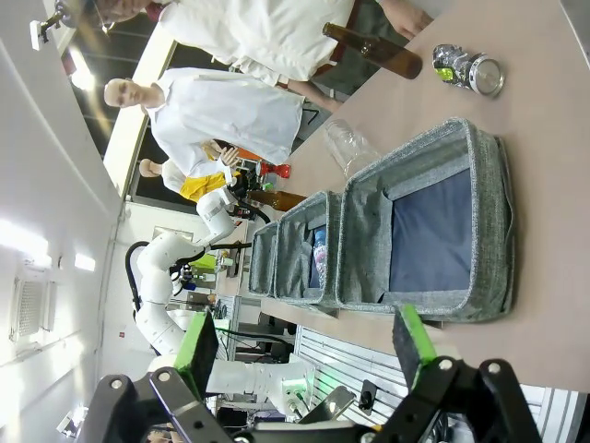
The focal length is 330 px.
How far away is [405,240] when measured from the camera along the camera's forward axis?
0.521m

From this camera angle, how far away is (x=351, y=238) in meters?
0.576

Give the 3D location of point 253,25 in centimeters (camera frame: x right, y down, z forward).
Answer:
(-10.9, -51.8, 74.2)

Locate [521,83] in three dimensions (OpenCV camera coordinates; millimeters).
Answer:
(290, -185, 331)

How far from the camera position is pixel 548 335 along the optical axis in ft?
0.847

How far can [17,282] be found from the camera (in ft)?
6.852

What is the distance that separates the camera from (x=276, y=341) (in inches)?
91.88

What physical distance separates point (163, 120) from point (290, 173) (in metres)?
0.721

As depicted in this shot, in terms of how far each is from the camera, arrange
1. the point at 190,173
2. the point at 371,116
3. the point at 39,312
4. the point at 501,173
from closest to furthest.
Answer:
the point at 501,173 → the point at 371,116 → the point at 190,173 → the point at 39,312

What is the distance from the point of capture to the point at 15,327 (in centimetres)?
199.6

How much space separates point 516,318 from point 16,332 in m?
3.202

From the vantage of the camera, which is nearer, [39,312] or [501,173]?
[501,173]

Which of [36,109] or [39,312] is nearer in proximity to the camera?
[36,109]

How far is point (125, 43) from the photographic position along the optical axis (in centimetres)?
325.4

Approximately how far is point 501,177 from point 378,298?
0.949ft

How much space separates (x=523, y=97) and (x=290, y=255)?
695mm

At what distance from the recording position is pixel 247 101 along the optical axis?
1.444 metres

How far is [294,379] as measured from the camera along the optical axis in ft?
3.396

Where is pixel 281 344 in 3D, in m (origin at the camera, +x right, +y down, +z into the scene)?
(-0.102, 0.853, 2.350)

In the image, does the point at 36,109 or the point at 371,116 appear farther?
the point at 36,109

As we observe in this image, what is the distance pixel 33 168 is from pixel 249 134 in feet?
7.205

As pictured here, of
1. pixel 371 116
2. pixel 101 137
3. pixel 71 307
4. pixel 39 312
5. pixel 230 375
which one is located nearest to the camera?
pixel 371 116

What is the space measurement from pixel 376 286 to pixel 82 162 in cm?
401.2
